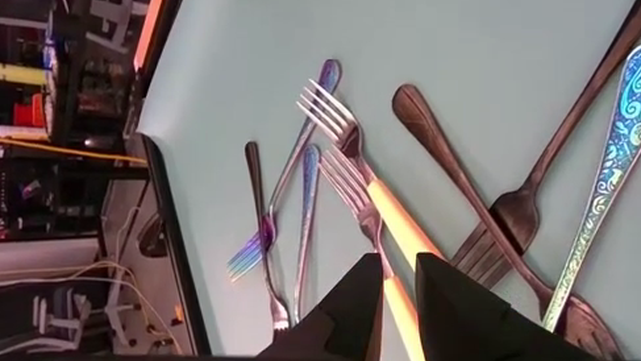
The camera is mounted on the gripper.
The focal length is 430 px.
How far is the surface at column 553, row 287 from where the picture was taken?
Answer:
17.5 centimeters
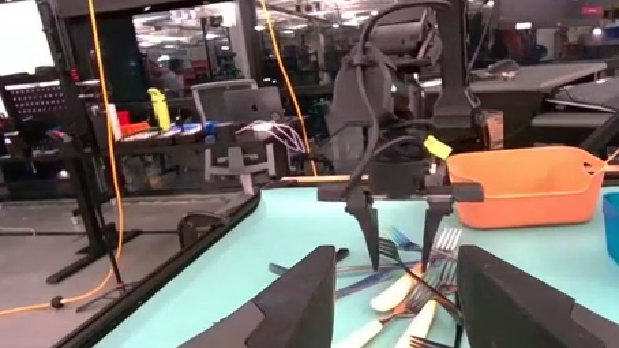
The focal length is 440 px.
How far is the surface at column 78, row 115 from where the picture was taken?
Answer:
223.6 centimeters
